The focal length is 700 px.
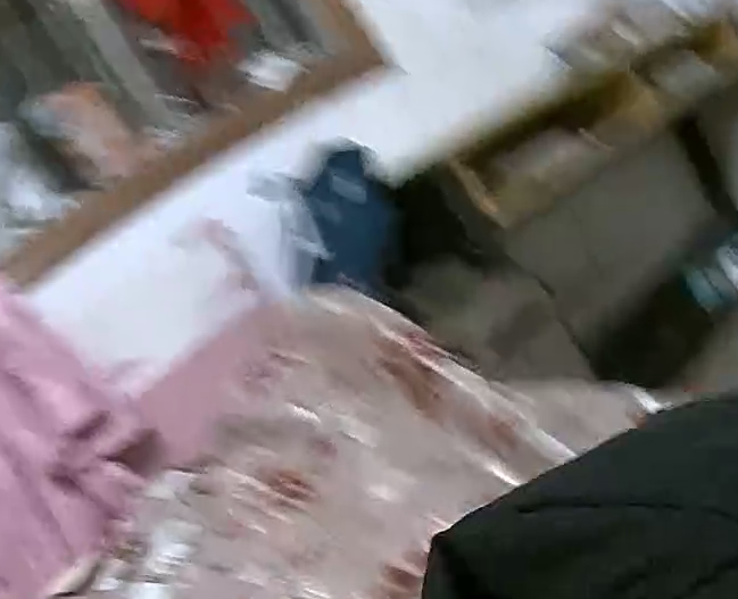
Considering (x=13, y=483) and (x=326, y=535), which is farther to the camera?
(x=13, y=483)

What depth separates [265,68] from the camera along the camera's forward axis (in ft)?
4.590

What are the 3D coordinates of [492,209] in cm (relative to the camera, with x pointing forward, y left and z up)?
(103.6, -18.2, 13.8)

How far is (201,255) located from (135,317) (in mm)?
166

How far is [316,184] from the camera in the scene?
3.981ft

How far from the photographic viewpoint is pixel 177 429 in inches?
45.91

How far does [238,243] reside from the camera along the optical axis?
1286mm

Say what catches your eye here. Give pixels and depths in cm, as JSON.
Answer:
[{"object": "bedspread", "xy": [258, 593], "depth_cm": 57.6}]

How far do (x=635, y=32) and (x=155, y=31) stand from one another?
3.177 ft

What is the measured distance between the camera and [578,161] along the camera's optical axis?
113.4cm

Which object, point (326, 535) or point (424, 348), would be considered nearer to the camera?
point (326, 535)

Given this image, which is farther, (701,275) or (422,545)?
(701,275)

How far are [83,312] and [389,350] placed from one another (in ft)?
2.029

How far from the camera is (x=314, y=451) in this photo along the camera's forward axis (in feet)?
2.822

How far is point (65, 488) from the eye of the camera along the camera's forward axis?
40.01 inches

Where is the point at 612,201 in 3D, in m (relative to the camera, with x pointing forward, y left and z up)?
(1.549, -0.553, 0.243)

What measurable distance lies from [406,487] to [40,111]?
3.492 feet

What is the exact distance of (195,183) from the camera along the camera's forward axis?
1.274 m
